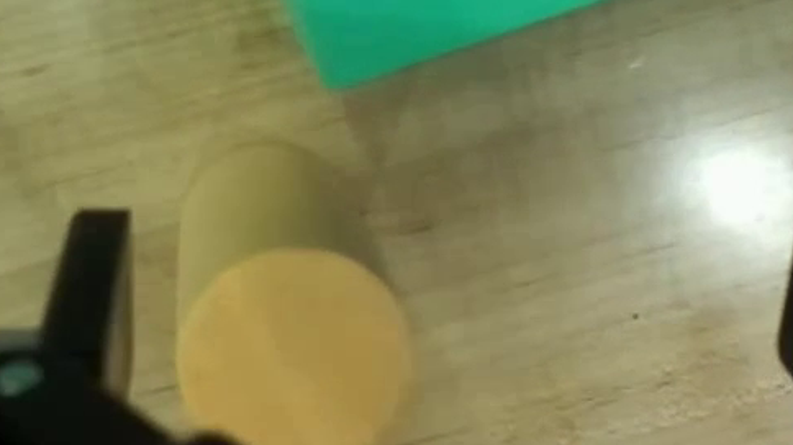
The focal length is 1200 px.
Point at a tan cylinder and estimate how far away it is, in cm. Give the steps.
Pixel: (295, 367)
Endpoints: (181, 307), (400, 307)
Apparent size = 400 − 181 = 219 px
Actual size ≈ 3.4 cm
Depth = focal length × actual size ÷ apparent size = 1200 × 3.4 ÷ 219 = 18.6 cm
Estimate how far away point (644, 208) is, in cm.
26.3
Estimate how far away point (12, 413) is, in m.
0.108
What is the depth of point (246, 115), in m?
0.260
